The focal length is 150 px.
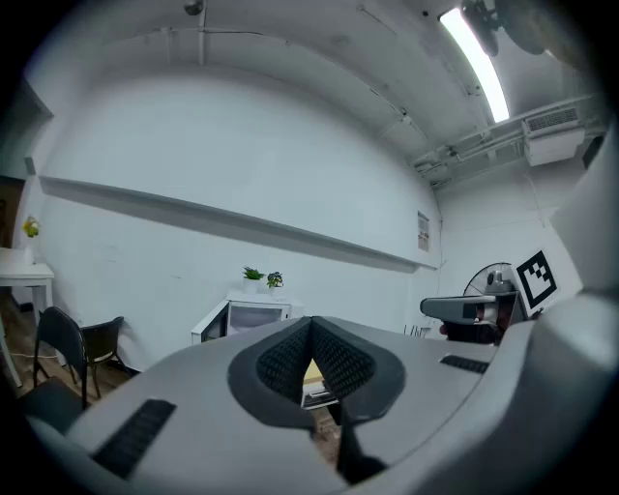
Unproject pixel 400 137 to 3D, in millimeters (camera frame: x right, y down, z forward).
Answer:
(1304, -1590, 1612)

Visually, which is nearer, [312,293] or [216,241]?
[216,241]

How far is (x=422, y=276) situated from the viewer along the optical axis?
2077mm

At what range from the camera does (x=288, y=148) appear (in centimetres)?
103.9

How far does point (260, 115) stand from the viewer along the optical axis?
948 mm

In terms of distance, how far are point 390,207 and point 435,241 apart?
148.8cm

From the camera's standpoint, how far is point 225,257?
94.7 centimetres

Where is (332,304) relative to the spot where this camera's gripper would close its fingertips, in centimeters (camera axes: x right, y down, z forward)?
(19.4, 47.0, 118.4)

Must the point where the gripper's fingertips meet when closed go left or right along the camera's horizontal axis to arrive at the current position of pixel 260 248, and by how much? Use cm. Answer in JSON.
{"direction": "left", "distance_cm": 37.9}

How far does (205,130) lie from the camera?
763 millimetres

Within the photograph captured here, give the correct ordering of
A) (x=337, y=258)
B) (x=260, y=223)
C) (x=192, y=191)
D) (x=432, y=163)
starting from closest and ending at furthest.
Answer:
(x=192, y=191) < (x=260, y=223) < (x=337, y=258) < (x=432, y=163)

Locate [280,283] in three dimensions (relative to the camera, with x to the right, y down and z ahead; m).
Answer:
(-0.196, 0.233, 0.916)

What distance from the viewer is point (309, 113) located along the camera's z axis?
1165 millimetres

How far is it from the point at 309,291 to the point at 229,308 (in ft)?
2.240

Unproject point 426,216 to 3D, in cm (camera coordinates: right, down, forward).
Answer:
(190.4, -52.3, 201.5)

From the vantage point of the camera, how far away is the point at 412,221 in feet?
5.763

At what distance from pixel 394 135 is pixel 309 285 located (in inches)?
90.47

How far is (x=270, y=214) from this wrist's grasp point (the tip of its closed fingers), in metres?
0.924

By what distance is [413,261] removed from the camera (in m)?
1.719

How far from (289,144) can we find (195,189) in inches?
30.97

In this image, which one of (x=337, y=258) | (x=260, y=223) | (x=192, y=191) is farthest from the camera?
(x=337, y=258)

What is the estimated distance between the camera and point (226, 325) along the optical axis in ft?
2.072

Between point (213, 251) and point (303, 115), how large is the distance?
1462 mm

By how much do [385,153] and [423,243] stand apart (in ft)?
4.646

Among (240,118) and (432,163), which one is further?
(432,163)

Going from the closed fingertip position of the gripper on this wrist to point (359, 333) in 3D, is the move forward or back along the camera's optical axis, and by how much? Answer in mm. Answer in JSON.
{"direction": "back", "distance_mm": 29}

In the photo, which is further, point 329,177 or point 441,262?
point 441,262
